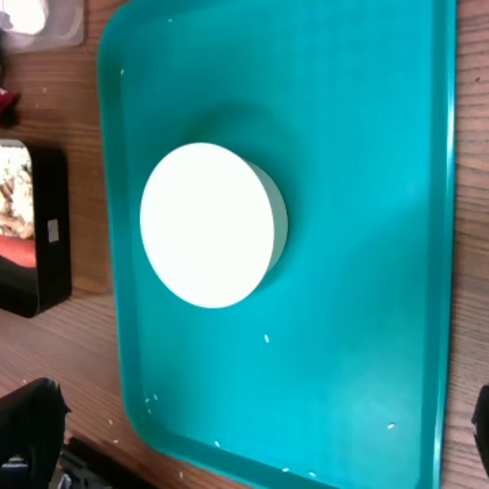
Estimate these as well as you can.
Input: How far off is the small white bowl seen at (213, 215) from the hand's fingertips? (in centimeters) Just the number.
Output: 23
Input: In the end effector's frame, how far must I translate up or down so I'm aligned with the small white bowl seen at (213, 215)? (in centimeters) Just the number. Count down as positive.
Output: 4
